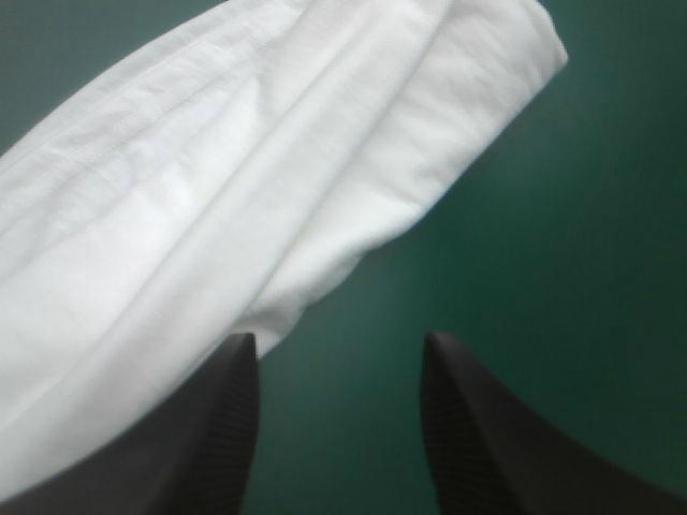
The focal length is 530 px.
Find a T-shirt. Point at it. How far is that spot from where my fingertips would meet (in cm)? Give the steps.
Where the fingertips would meet: pixel (346, 370), depth ~ 12.0 cm
T-shirt: pixel (216, 173), depth ~ 24.9 cm
Ahead = object depth - fingertip depth = 24.9 - 12.0 = 12.9 cm
Right of the fingertips ~ -5.9 cm
Down from the fingertips ~ -5.9 cm
Straight-line distance = sqrt(ahead**2 + right**2 + down**2) = sqrt(12.9**2 + (-5.9)**2 + (-5.9)**2) = 15.4 cm
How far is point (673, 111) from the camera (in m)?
0.380
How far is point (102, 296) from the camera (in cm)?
21.3
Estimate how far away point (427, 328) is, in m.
0.283
